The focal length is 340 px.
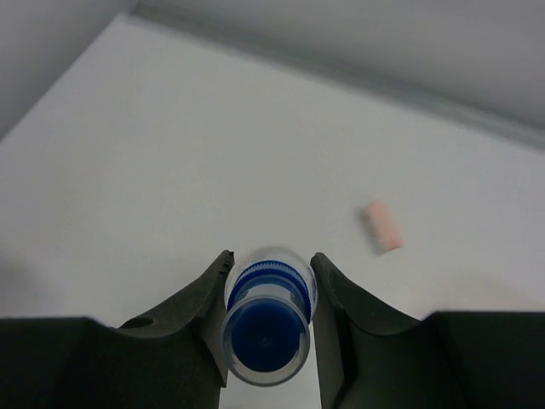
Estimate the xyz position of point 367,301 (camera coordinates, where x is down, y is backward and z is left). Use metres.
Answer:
(0.025, -0.089, -0.024)

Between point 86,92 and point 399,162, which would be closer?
point 399,162

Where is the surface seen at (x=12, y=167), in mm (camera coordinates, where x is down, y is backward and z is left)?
(-63, -532, 425)

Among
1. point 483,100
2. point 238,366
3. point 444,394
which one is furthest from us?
point 483,100

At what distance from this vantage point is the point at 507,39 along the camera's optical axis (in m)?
0.429

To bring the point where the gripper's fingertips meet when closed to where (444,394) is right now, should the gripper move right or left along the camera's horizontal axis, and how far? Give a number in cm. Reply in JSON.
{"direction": "right", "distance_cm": 2.1}

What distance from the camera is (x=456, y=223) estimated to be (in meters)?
0.436

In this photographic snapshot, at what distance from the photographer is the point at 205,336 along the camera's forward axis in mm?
80

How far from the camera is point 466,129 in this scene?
1.620ft

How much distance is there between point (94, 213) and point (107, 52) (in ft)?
1.084

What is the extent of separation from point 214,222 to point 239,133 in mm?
150

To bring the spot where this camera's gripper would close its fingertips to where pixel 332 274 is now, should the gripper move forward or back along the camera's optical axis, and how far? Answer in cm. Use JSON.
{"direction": "back", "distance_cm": 3.8}

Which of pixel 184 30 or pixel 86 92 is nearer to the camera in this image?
pixel 86 92

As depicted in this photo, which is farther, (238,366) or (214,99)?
(214,99)

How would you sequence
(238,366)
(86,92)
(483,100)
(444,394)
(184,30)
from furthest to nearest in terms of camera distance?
(184,30)
(86,92)
(483,100)
(238,366)
(444,394)

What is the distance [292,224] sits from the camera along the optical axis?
0.455 metres

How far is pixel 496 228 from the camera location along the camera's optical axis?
1.408 feet

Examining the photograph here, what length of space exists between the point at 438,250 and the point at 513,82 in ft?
0.882

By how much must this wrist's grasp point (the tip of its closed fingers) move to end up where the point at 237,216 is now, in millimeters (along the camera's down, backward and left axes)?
(-9, -316, 53)

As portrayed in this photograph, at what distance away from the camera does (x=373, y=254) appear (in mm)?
430

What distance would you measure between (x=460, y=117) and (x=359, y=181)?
0.649 ft

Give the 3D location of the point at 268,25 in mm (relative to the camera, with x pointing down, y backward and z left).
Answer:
(-326, -597, 14)

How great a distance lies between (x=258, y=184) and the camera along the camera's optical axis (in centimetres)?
48.3

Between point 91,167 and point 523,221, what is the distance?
62.1 cm

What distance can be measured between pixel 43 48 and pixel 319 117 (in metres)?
0.563

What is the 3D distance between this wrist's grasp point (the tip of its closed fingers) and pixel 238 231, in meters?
0.312

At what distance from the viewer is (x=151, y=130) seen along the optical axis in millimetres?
537
